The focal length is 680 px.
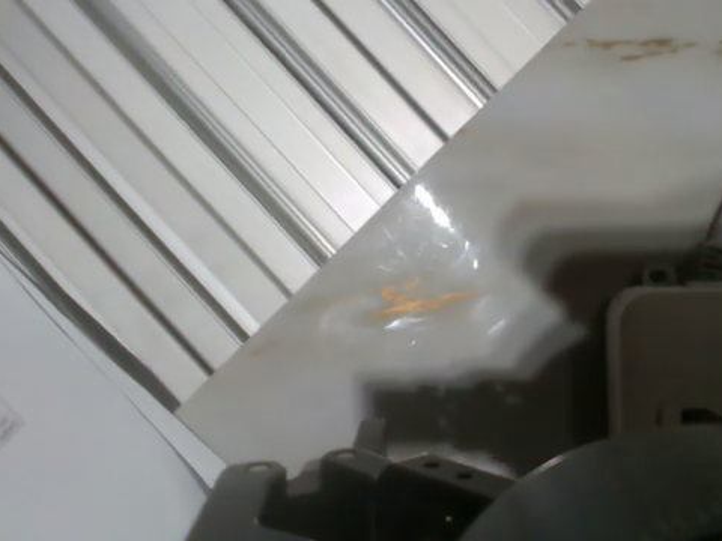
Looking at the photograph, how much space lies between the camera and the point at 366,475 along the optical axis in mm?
127

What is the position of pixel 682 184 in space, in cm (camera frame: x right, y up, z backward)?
(12.4, 3.3, -25.5)

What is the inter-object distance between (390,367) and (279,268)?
0.199 feet

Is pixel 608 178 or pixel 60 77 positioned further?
pixel 60 77

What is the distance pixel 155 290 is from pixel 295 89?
0.330ft

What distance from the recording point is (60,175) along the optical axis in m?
0.294

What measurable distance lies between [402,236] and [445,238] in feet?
0.058

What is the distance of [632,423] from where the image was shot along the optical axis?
234 mm

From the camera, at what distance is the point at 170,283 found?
288mm

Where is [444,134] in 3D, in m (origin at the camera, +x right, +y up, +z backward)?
(0.033, 0.054, -0.269)

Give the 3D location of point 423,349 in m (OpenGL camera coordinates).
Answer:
(0.025, -0.032, -0.272)

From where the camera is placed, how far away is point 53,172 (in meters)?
0.294

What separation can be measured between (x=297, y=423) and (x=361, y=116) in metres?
0.127

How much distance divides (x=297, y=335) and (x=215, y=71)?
0.369 feet

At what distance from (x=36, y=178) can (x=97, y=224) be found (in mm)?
32

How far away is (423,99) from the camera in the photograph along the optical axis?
0.887 feet

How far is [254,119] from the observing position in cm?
28.1

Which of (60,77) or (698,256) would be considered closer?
(698,256)

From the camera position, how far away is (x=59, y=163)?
0.964 ft

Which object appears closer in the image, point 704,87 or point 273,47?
point 704,87

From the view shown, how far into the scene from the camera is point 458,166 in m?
0.269
